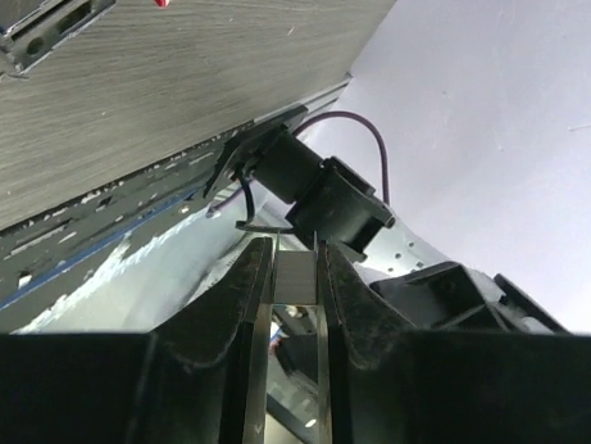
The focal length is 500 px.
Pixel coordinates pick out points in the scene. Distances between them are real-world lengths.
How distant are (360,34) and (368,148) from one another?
0.748 ft

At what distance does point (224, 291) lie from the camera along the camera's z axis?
0.100m

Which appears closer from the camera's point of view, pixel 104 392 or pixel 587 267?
pixel 104 392

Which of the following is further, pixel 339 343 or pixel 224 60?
pixel 224 60

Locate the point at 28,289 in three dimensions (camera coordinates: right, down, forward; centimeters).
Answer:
(-15.5, 3.9, 29.4)

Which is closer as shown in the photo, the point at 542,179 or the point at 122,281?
the point at 122,281

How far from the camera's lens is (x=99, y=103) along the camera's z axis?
0.723 ft

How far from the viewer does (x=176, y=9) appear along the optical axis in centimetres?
21.9

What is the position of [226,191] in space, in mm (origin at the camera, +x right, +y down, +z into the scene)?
(-77, -34, 560)

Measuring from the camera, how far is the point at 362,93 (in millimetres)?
776

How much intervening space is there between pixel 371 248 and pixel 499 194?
34.3 cm

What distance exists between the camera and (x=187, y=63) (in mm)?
266

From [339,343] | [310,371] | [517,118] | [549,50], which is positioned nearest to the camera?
[339,343]

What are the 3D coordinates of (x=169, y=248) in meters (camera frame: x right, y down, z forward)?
(-0.129, 0.026, 0.518)

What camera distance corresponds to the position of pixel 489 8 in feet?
2.178

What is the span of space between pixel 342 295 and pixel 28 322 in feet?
0.953

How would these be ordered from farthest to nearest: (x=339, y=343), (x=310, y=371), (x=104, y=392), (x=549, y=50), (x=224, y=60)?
(x=549, y=50) > (x=224, y=60) > (x=310, y=371) > (x=339, y=343) > (x=104, y=392)

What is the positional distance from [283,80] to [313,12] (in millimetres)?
80

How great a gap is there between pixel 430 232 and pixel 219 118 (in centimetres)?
53.1

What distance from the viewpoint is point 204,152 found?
16.06 inches

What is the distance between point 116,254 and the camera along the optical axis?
0.381 metres

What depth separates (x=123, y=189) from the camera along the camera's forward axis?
0.315 m

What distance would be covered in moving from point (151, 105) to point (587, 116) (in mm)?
631
